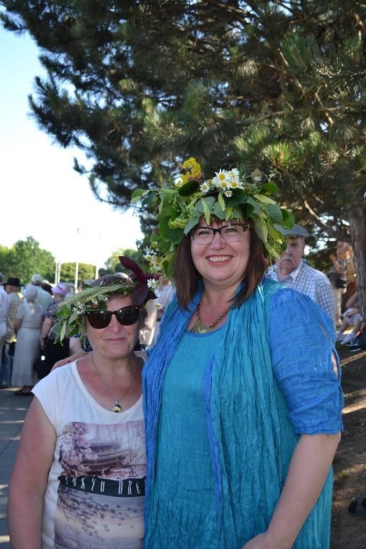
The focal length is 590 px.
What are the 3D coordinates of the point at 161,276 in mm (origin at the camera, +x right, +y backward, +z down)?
(-86, -2387, 8)

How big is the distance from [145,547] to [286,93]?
20.0ft

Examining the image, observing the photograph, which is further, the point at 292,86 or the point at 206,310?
the point at 292,86

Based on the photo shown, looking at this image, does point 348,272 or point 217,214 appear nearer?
point 217,214

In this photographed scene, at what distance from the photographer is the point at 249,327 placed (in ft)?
5.87

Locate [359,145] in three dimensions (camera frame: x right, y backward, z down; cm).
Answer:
(180, -605, -132)

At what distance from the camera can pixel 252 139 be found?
5777mm

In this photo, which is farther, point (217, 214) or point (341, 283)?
point (341, 283)

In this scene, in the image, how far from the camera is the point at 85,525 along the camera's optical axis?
193 cm

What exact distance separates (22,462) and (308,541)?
95cm

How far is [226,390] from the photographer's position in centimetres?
171

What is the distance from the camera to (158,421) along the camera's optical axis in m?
1.89

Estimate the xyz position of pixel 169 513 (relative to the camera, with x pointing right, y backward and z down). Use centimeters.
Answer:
(-4, -184, 74)

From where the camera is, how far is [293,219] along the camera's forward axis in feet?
7.09

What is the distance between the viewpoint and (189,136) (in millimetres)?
6887

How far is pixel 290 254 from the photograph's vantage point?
5.21 meters

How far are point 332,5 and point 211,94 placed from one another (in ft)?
7.40

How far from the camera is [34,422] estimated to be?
1.97 meters

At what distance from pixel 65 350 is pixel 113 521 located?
6.05m

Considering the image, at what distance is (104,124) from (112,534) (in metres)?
9.40

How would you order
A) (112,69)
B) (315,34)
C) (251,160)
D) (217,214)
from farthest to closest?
(112,69) → (315,34) → (251,160) → (217,214)

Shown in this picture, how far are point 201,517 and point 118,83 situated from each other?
9152 mm

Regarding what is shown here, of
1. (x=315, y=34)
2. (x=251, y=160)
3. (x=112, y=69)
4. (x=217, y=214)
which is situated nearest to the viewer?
(x=217, y=214)
